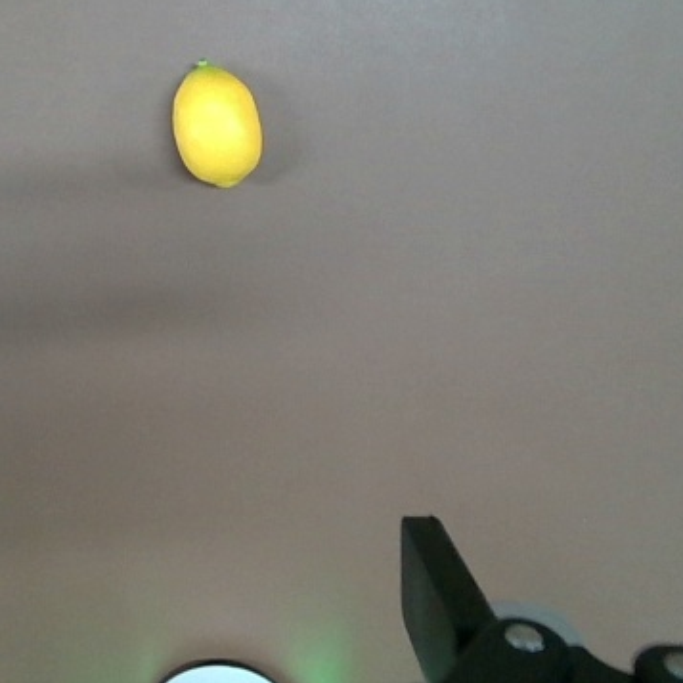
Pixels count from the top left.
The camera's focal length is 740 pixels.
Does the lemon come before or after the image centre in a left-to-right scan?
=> before
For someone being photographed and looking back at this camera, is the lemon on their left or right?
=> right
